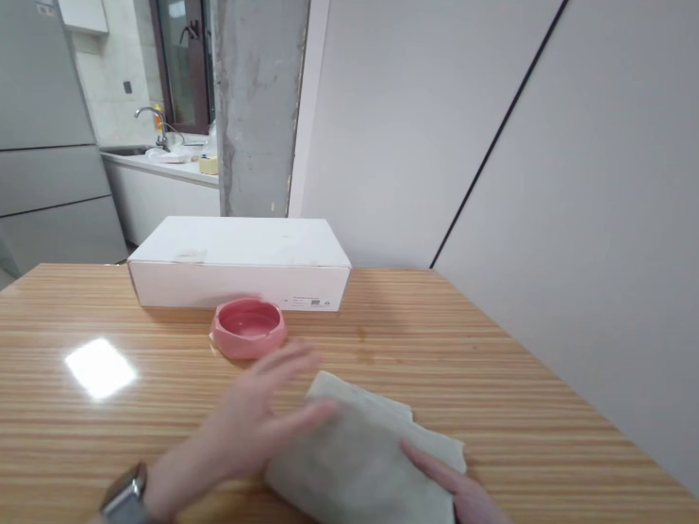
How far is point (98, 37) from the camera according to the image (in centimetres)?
129.4

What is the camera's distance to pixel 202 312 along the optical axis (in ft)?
1.557

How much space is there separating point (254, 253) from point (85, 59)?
2.639 m

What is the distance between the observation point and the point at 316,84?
1.955 feet

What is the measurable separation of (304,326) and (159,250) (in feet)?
0.937

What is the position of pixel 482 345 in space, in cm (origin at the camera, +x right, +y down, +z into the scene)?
(18.3, 16.1, 54.7)

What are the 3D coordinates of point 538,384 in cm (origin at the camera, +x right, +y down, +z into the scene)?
(22.3, 20.1, 49.6)

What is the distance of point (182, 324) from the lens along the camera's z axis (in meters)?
0.447

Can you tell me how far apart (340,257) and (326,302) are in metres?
0.109

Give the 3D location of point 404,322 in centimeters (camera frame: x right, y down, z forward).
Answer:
(8.0, 12.9, 55.6)

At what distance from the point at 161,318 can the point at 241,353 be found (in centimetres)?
17.3

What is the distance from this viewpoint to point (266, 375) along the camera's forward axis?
27.2 cm

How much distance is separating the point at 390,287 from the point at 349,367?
0.248 m

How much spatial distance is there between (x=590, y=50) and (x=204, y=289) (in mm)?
704

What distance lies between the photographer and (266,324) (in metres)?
0.466

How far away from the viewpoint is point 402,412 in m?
0.392

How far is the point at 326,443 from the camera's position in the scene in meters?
0.325

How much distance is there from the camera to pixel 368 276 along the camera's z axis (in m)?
0.661

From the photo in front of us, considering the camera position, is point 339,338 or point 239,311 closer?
point 239,311
